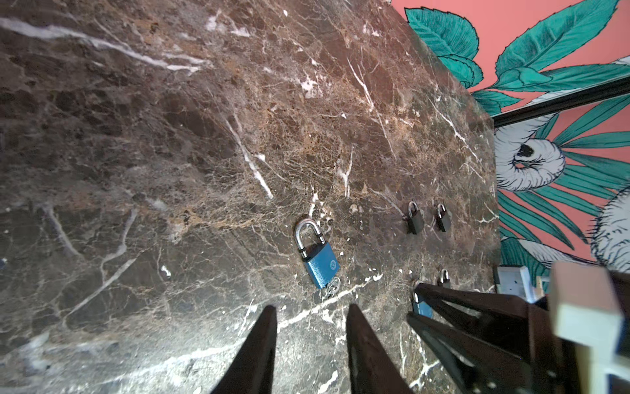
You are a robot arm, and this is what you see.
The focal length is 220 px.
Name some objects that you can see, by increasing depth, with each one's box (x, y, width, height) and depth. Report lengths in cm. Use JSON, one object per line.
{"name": "blue padlock", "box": [295, 218, 45, 71], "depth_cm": 24.8}
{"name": "black padlock", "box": [408, 201, 17, 33], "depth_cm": 37.4}
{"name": "black padlock", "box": [437, 204, 14, 28], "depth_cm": 43.3}

